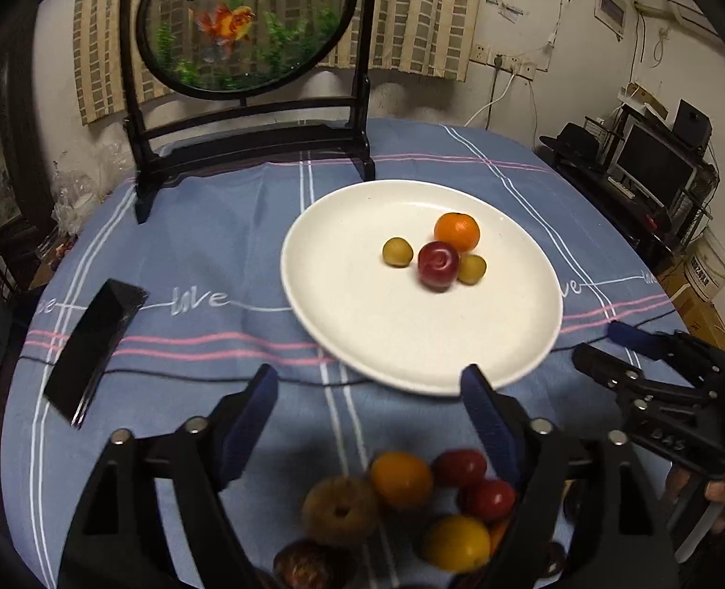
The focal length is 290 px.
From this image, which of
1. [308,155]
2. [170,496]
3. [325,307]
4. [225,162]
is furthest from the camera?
[308,155]

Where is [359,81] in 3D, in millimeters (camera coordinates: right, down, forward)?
(-5, -302, 331)

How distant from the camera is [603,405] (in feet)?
0.59

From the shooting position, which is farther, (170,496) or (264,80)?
(264,80)

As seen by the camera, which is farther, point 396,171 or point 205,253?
point 396,171

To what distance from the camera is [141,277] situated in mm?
243

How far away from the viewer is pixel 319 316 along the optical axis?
0.21 metres

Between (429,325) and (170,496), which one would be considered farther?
(429,325)

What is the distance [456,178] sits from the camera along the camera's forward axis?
39.3 cm

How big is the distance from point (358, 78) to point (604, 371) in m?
0.43

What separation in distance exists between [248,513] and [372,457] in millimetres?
90

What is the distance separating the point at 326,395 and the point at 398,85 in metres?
1.07

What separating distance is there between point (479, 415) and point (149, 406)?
0.22 m

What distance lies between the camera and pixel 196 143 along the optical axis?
0.34 m

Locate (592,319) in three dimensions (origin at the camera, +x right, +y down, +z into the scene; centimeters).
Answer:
(24.6, 2.9, 23.9)

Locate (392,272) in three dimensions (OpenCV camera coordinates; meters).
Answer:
(0.028, -0.020, 0.264)

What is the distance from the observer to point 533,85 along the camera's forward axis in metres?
0.85

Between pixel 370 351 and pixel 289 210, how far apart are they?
20.8 centimetres

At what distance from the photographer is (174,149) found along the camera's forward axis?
326mm

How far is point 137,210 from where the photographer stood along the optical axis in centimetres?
30.1

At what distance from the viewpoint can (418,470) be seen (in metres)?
0.14

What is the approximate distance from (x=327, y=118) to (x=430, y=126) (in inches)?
21.59

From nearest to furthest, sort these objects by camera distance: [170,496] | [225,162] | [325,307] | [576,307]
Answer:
1. [170,496]
2. [325,307]
3. [576,307]
4. [225,162]
